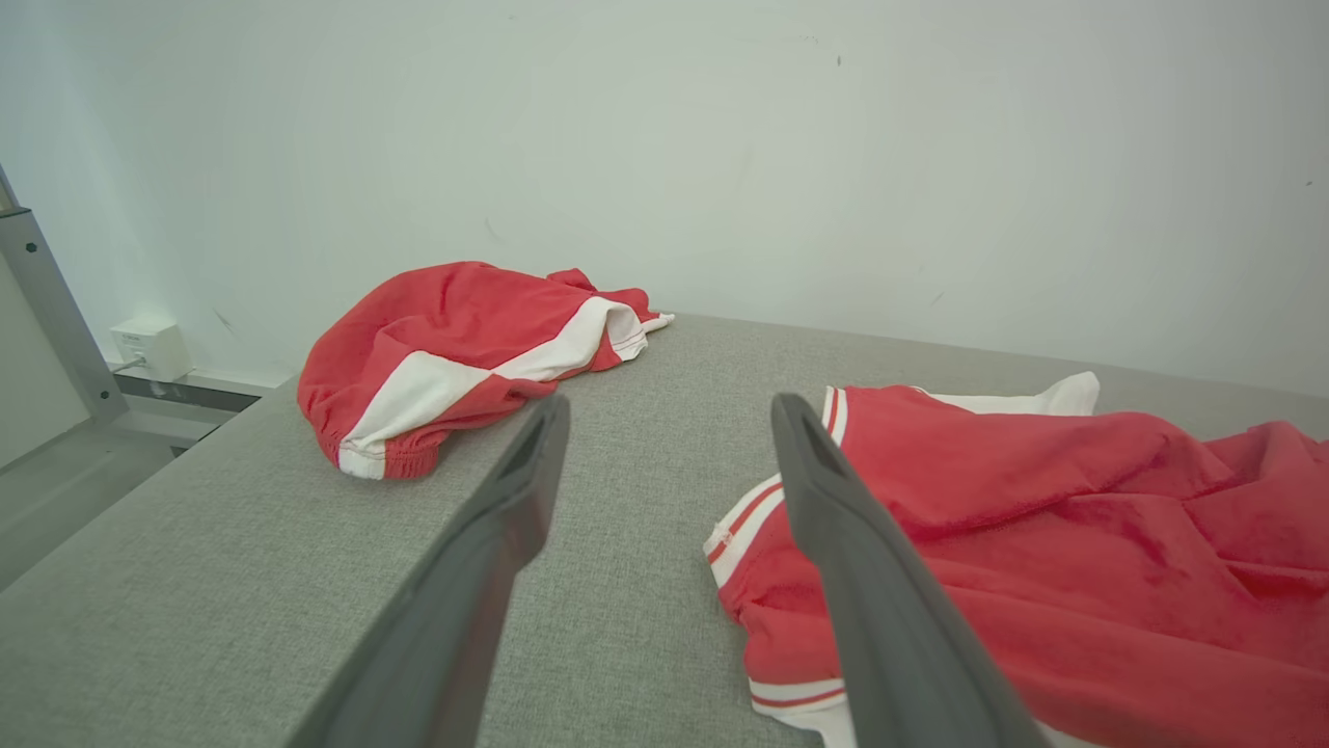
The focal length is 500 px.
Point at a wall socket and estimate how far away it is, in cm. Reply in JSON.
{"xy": [150, 339], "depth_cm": 74.6}
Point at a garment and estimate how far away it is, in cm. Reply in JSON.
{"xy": [459, 341], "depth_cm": 34.5}
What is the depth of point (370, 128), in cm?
61.6
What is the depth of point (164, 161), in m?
0.660
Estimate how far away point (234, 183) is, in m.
0.665
